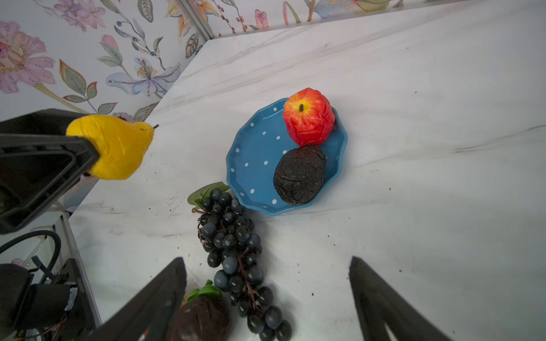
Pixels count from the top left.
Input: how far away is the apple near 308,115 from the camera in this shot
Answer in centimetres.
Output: 24.0 cm
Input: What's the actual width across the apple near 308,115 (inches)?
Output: 2.4 in
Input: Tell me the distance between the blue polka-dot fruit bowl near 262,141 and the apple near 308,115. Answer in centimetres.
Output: 11.9 cm
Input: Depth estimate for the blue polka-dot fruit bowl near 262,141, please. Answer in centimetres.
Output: 34.1 cm
